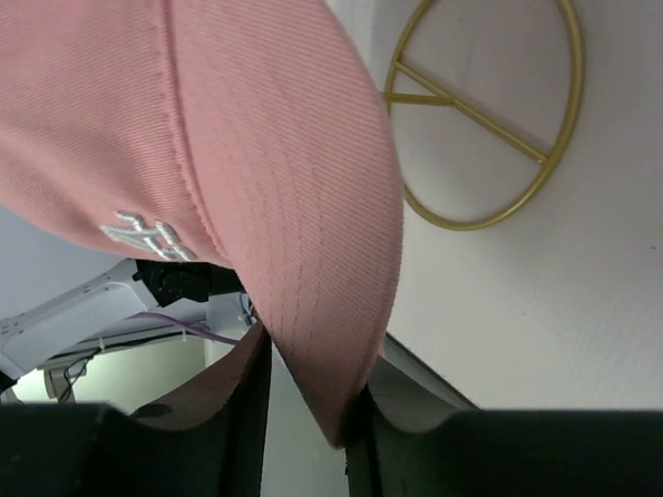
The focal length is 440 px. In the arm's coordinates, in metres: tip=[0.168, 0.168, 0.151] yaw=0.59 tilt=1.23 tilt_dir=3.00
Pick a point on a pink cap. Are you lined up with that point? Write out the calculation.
Pink cap: at (206, 130)
Going straight down, the gripper lands at: (572, 270)
Offset right in the picture ≈ 0.018 m (measured in the arm's xy plane; from this camera angle, the point appears left of the landing spot)
Offset up in the picture ≈ 0.058 m
Picture right, in the arm's axes = (cos(yaw), sin(yaw)) = (cos(0.59), sin(0.59)) = (0.831, 0.556)
Picture up, in the arm's axes = (-sin(yaw), cos(yaw)) = (-0.556, 0.831)
Move = offset right × picture right + offset up × picture up = 0.018 × (0.831, 0.556) + 0.058 × (-0.556, 0.831) = (-0.017, 0.058) m
Goal = tip + move = (0.168, 0.168) + (-0.017, 0.058) = (0.151, 0.226) m
Length of the move = √((-0.017)² + 0.058²) = 0.060 m
Lined up (within 0.02 m)? 0.060 ≥ 0.02, so no
